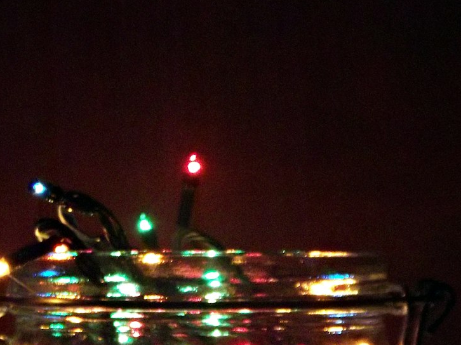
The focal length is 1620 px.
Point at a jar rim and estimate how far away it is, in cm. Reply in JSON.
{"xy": [202, 280], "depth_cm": 41.8}
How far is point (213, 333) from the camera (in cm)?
43.0
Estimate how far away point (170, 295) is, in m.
0.419
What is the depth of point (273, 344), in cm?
43.3
